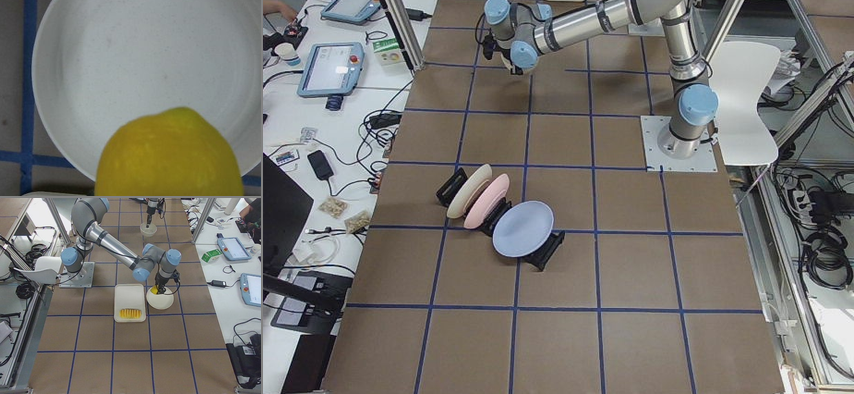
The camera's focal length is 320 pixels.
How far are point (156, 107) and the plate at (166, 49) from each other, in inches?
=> 1.9
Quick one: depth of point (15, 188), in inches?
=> 11.5
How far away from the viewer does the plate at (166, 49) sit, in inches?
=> 9.8
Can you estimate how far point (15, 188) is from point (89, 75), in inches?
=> 5.1
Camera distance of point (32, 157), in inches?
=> 11.1
